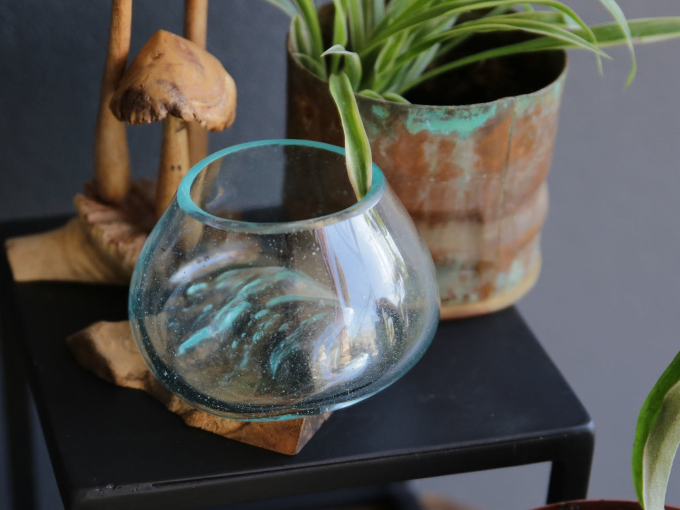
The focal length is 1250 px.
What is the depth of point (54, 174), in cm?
87.1
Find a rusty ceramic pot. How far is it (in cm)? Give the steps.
Pixel: (456, 180)
Edges: (289, 54), (539, 248)
Size in the image = sqrt((539 - 289)^2 + (248 - 54)^2) = 316 px
True size: about 17.3 cm
Distance = focal length * true size / size in the image = 1250 * 17.3 / 316 = 68.4 cm
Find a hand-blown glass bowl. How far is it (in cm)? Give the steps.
Pixel: (282, 286)
Edges: (129, 295), (433, 275)
Size in the image = sqrt((433 - 129)^2 + (295 - 275)^2) = 305 px
True size: about 14.9 cm
Distance = focal length * true size / size in the image = 1250 * 14.9 / 305 = 61.1 cm
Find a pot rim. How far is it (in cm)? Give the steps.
Pixel: (441, 108)
Edges: (290, 60), (560, 83)
Size in the image = sqrt((560 - 290)^2 + (83 - 60)^2) = 271 px
True size: about 14.7 cm
Distance = focal length * true size / size in the image = 1250 * 14.7 / 271 = 67.8 cm
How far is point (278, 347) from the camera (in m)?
0.617
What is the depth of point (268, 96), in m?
0.890
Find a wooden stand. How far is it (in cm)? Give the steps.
Pixel: (134, 374)
Edges: (68, 337), (299, 449)
Size in the image = sqrt((299 - 68)^2 + (449 - 337)^2) = 257 px
True size: about 13.8 cm
Distance = focal length * true size / size in the image = 1250 * 13.8 / 257 = 67.1 cm
